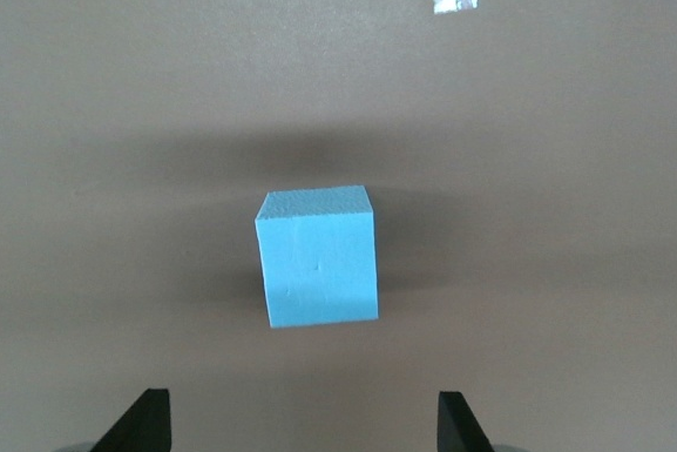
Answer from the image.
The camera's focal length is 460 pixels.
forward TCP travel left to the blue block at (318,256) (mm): 78
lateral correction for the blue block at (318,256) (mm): 2 right
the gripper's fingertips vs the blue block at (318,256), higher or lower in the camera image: lower
